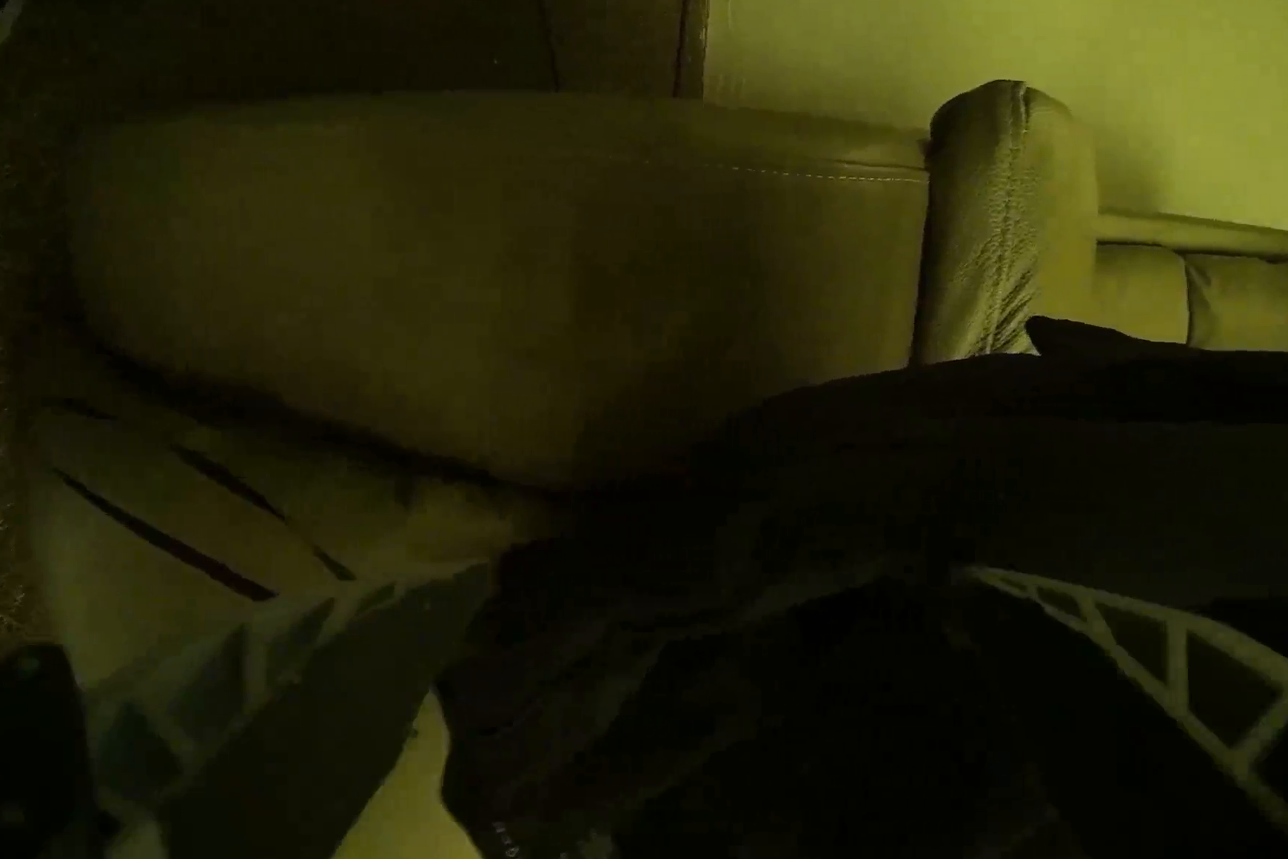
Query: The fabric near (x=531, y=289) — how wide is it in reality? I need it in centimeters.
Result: 13.4 cm.
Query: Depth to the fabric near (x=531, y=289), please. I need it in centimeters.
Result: 23.8 cm.
